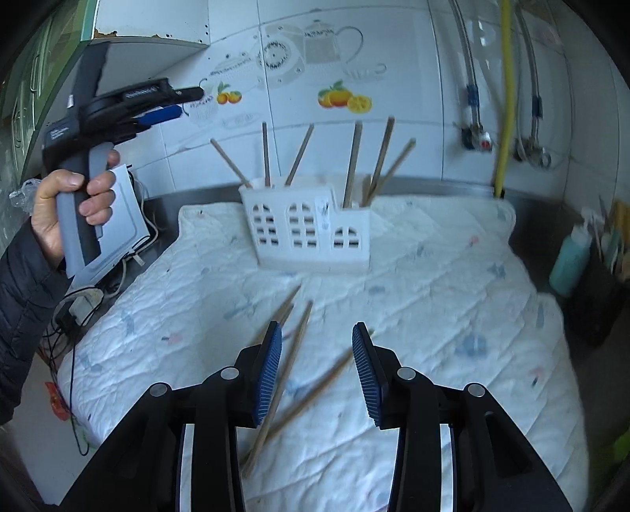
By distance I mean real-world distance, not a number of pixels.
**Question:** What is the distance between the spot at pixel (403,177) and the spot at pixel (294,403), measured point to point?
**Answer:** roughly 41.3 cm

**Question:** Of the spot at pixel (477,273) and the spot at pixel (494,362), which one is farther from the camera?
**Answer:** the spot at pixel (477,273)

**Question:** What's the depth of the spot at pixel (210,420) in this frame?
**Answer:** roughly 5.4 cm

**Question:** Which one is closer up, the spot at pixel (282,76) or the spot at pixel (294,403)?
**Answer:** the spot at pixel (294,403)

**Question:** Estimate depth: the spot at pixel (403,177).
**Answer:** roughly 41.7 cm

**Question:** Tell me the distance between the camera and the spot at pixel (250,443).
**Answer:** roughly 17.7 cm

